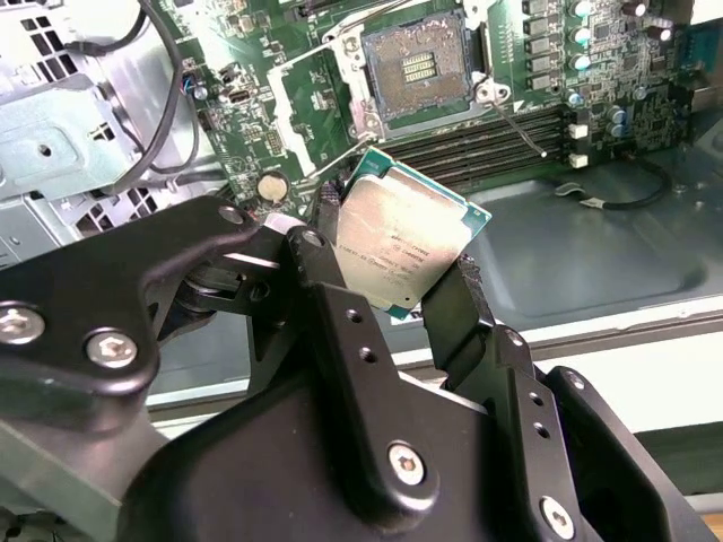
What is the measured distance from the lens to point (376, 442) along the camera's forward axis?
63 millimetres

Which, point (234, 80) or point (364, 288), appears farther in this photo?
point (234, 80)

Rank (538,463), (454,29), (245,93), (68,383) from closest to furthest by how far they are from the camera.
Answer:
(68,383) → (538,463) → (454,29) → (245,93)

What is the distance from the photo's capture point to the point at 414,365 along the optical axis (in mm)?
202

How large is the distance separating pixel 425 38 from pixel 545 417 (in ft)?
0.761

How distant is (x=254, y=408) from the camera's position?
6.8 cm

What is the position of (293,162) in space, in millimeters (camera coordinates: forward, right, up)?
(304, -46, 73)

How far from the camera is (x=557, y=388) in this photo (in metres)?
0.111

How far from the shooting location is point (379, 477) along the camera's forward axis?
0.059 meters

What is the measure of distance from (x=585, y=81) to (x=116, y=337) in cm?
29.6

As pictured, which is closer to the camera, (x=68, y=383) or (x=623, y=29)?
(x=68, y=383)

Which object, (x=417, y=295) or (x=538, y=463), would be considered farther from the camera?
(x=417, y=295)

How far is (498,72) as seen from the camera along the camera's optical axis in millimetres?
268

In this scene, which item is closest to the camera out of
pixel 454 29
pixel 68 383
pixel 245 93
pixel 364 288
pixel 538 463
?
pixel 68 383

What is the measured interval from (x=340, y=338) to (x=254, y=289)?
0.037 meters

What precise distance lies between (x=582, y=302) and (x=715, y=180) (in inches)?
4.01

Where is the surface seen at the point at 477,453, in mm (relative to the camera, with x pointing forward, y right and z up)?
(81, 21, -34)

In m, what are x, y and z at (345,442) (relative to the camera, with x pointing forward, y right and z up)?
(0.066, -0.002, -0.026)

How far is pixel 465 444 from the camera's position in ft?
0.269

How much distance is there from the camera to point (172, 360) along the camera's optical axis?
0.825ft

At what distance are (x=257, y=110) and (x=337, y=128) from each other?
0.052 meters

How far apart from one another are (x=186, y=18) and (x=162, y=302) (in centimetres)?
23.3

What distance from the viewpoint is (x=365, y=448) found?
0.202 ft
